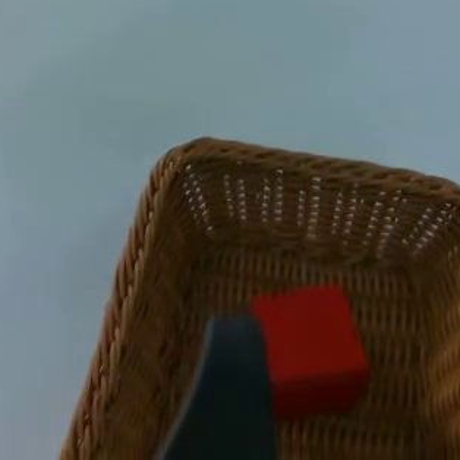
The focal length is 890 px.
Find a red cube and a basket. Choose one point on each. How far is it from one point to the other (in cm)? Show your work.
Red cube: pixel (318, 365), depth: about 43.8 cm
Basket: pixel (240, 221), depth: about 54.5 cm
Gap across the image: about 6.6 cm
Depth gap = 54.5 - 43.8 = 10.7 cm
Distance = sqrt(gap across the image^2 + depth gap^2) = sqrt(6.6^2 + 10.7^2) = 12.6 cm
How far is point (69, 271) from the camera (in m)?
0.548
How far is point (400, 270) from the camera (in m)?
0.533
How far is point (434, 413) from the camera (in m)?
0.463
